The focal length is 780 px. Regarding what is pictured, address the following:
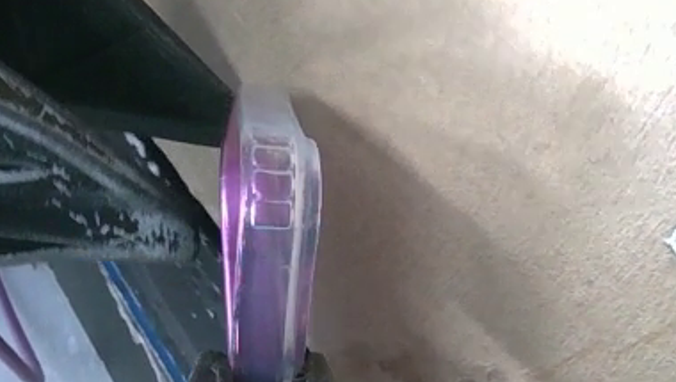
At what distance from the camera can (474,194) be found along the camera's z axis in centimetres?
15.3

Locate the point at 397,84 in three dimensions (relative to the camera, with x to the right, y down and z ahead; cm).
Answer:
(1.2, -2.1, 16.4)

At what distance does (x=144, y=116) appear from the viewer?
19.8 centimetres

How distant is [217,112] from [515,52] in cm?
8.2

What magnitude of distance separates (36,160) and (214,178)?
0.08 m

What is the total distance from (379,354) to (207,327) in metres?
0.08

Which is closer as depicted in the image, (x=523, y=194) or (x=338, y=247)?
(x=523, y=194)

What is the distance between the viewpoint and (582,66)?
13.1 centimetres

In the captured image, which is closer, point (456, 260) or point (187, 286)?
point (456, 260)

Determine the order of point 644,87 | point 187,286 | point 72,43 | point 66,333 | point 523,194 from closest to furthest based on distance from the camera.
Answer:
point 644,87, point 523,194, point 72,43, point 187,286, point 66,333

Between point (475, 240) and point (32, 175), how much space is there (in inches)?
3.52

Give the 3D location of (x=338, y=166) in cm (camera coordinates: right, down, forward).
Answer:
(0.0, -0.5, 18.3)

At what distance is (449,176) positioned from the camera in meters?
0.16

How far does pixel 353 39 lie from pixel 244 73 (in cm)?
4.4

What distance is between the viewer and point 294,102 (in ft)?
0.63

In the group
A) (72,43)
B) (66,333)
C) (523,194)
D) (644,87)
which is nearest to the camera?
(644,87)

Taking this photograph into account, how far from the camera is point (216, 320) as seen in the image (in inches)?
9.39

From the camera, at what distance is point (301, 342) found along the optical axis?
4.75 inches

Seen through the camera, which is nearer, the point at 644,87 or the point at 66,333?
the point at 644,87

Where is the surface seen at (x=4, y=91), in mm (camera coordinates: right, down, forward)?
(-62, -18, 142)

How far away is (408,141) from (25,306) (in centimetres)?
29.5

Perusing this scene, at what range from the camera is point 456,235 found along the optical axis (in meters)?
0.16

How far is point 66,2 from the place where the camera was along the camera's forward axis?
0.18 meters
